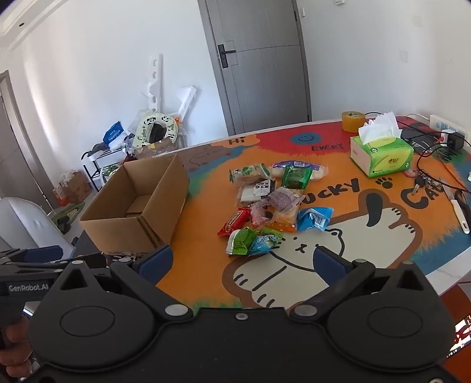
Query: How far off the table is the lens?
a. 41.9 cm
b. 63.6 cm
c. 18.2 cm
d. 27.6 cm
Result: d.
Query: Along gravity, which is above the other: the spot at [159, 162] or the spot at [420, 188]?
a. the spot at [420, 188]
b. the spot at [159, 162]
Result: b.
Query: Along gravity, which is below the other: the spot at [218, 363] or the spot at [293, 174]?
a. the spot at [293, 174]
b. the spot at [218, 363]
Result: a.
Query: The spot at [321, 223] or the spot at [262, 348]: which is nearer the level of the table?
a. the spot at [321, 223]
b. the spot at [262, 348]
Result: a.
